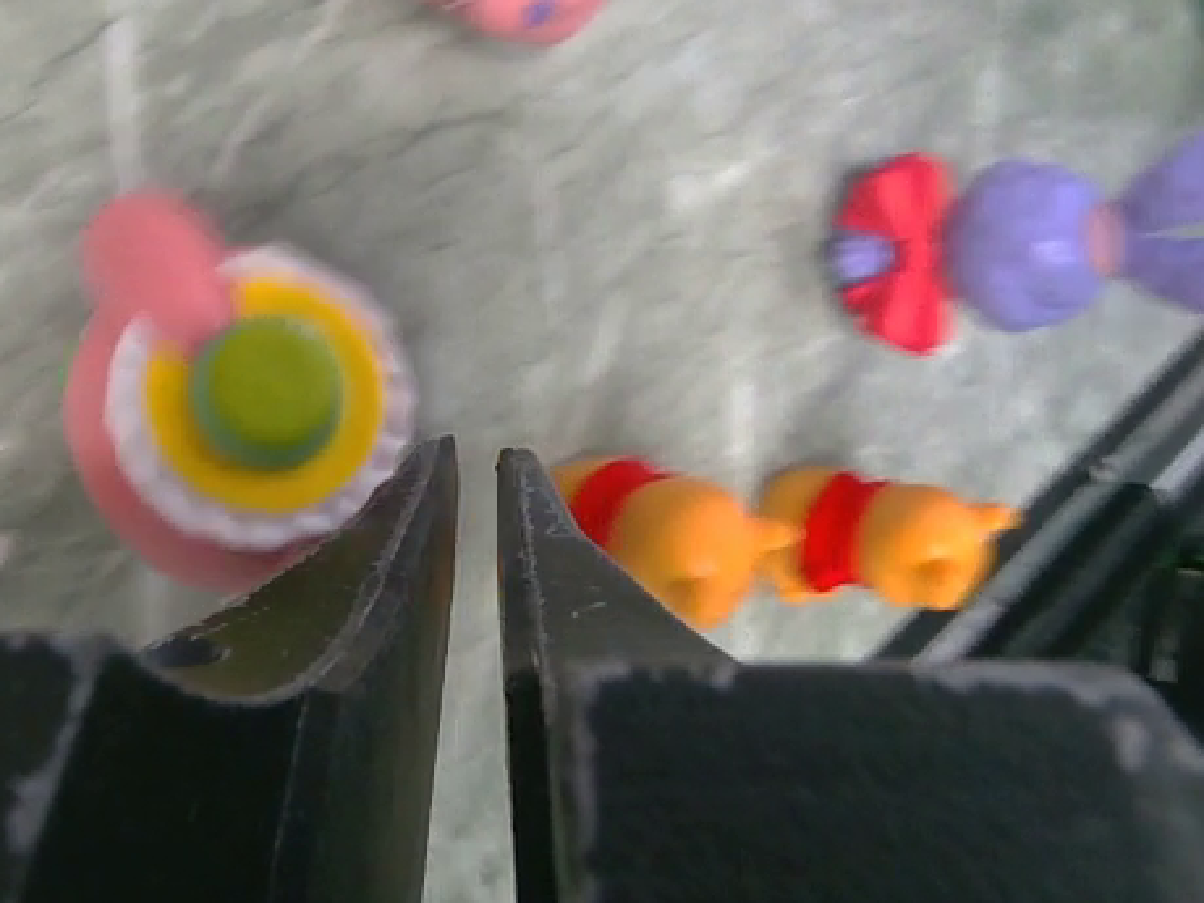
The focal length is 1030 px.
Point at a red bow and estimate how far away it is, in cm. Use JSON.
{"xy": [899, 202], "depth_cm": 22.0}
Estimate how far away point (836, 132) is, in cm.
23.9
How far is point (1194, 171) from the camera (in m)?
0.183
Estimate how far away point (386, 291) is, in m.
0.179
